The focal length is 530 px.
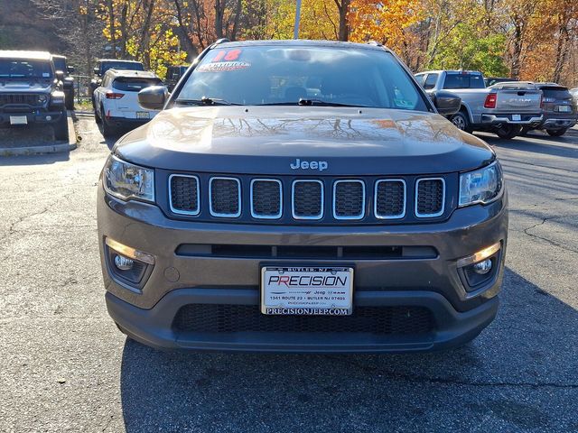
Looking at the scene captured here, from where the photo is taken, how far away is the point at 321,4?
94.1 feet

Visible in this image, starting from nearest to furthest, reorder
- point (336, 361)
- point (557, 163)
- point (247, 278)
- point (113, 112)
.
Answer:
1. point (247, 278)
2. point (336, 361)
3. point (557, 163)
4. point (113, 112)

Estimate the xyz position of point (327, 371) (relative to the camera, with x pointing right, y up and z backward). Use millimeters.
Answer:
(202, -814, -2762)

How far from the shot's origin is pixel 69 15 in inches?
1163

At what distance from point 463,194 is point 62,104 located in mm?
10840

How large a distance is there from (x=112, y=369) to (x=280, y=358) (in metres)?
0.88

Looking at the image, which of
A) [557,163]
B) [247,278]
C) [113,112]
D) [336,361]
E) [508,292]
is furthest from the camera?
[113,112]

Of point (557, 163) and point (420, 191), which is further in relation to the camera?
point (557, 163)

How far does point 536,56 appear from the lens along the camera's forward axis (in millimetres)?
27891

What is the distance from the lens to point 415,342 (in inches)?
89.3

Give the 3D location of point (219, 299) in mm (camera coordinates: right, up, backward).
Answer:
(-289, -341, -2170)

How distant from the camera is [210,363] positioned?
2799 millimetres

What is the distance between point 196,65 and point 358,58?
3.99 feet

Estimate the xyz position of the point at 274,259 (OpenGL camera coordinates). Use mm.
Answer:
(-61, -175, -2148)

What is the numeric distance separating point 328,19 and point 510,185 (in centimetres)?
2466

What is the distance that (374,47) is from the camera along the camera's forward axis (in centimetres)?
425

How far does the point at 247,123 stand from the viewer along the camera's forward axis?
267cm

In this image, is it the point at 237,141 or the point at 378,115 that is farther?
the point at 378,115

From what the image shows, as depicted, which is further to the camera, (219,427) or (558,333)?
(558,333)

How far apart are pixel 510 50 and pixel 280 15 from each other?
518 inches

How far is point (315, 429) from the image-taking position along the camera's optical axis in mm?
2293

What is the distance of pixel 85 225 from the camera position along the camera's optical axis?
5.29 meters

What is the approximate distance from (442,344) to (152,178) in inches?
56.8
